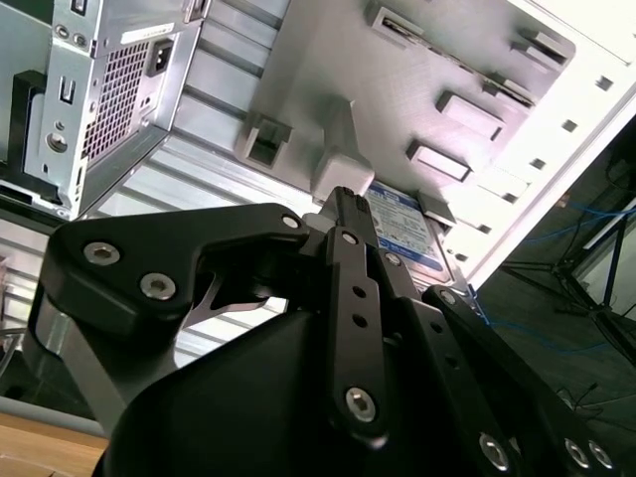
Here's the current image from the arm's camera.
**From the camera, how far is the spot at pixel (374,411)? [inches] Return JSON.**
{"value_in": 2.6}

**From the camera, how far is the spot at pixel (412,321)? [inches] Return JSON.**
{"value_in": 3.7}

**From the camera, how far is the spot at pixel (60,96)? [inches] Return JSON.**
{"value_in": 6.6}

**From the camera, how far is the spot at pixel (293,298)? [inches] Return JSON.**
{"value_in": 4.5}

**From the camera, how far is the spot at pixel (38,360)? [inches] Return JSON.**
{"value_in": 3.1}

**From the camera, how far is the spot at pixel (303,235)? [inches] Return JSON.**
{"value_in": 4.7}

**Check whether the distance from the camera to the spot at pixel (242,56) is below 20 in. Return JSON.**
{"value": true}

